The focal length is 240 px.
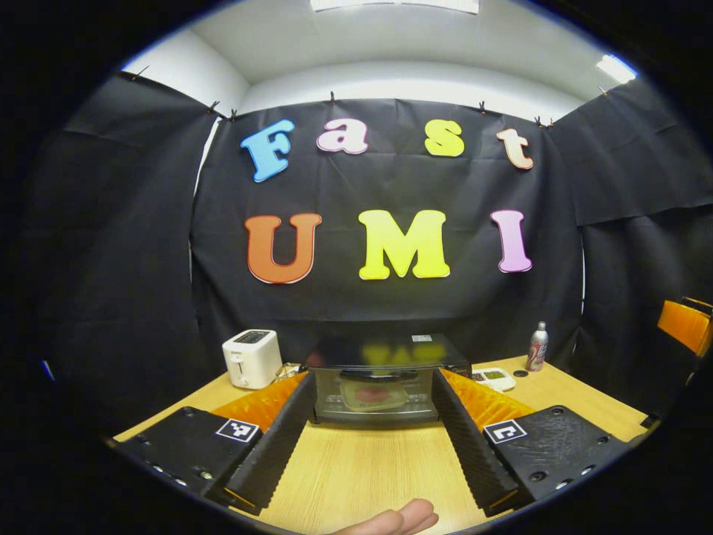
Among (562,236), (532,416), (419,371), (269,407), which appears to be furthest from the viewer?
(562,236)

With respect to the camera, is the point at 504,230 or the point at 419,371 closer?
the point at 419,371

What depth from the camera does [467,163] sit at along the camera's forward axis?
0.882 metres

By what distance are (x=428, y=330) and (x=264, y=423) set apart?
825 millimetres

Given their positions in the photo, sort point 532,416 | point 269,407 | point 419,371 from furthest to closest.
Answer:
point 419,371 → point 269,407 → point 532,416

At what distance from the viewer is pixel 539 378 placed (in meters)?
0.486

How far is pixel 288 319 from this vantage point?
87.3 centimetres

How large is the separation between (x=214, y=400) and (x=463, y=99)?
1.894 metres

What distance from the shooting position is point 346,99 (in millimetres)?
950

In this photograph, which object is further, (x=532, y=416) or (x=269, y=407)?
(x=269, y=407)

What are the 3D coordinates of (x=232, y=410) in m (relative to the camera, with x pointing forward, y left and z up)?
(0.084, 0.063, -0.077)

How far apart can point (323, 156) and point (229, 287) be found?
2.423 feet

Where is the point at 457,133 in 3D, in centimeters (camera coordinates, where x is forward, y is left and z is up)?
(91.0, -46.7, 75.1)

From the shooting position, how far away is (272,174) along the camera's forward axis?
92.1 centimetres

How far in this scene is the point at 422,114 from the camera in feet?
3.047

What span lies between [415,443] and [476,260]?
2.440 ft

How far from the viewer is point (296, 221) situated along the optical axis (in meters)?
0.905

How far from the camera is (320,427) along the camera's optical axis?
419 mm

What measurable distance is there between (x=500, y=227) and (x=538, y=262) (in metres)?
0.248

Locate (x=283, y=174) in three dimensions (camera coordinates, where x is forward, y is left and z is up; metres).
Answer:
(0.923, 0.323, 0.450)

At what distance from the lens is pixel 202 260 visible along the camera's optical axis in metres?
0.851

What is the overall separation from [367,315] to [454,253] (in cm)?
43.0

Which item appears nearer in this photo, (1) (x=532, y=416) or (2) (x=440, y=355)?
(1) (x=532, y=416)
